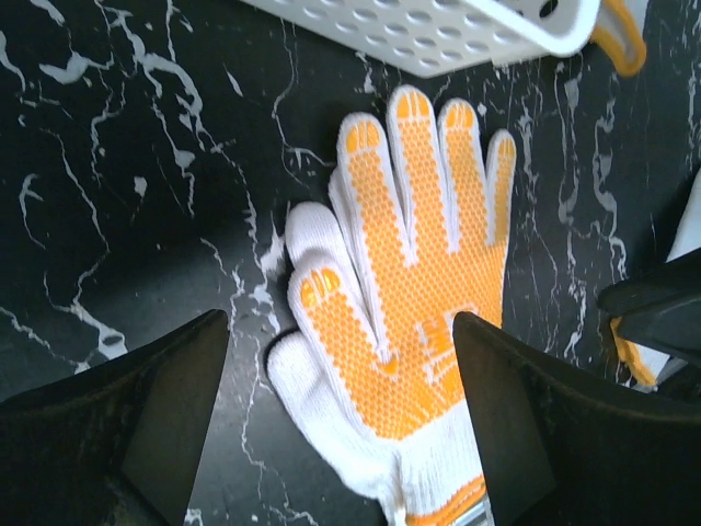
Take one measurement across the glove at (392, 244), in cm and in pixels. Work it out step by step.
Actual size ~ 22.3 cm
Edges: (369, 497), (408, 86)
Apparent size = sqrt((408 - 369)**2 + (497 - 86)**2) = 413 px
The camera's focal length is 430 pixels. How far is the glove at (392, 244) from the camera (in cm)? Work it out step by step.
Depth = focal length * actual size / apparent size = 430 * 22.3 / 413 = 23.2 cm
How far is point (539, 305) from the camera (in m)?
0.298
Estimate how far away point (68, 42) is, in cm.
15.7
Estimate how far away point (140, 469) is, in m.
0.087
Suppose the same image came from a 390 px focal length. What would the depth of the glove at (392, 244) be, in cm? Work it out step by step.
Depth = focal length * actual size / apparent size = 390 * 22.3 / 413 = 21.1 cm
